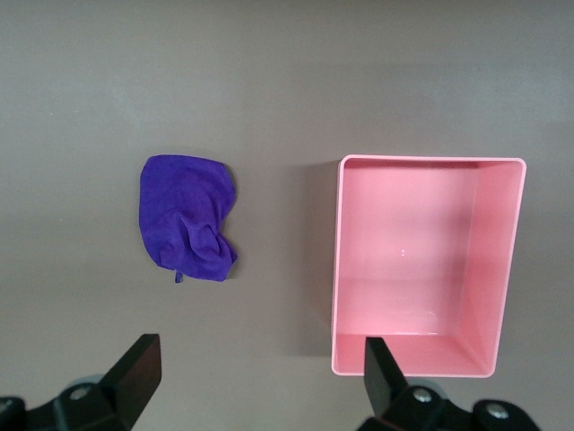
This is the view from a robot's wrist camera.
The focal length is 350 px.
[request] Report the distance the purple cloth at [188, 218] lies ahead of the fingertips along the gripper's heading. Give it in cm. Tell me briefly.
[reply] Approximately 37.9 centimeters.
[request] To aim at the purple cloth, where should the TCP go, across and up or down, in cm? Answer in a sentence.
[reply] Move 14.1 centimeters to the left and 1.4 centimeters up to align with the purple cloth.
